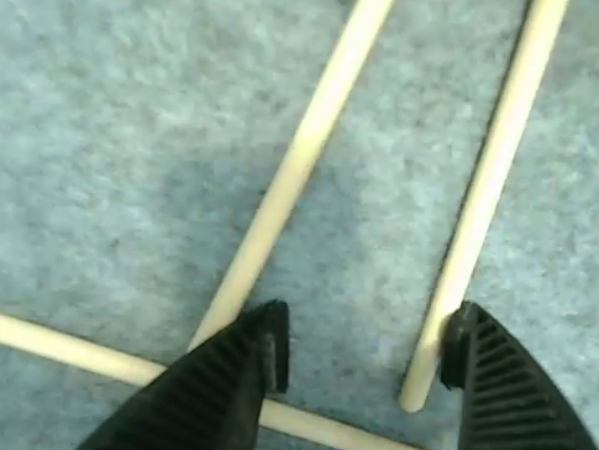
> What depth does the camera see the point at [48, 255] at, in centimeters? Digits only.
13.2
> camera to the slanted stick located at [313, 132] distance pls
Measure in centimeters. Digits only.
11.9
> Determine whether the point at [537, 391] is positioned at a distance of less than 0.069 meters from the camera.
nope
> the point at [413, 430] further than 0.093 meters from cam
yep
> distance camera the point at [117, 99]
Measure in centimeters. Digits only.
11.9
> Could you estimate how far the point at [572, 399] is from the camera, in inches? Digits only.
5.5
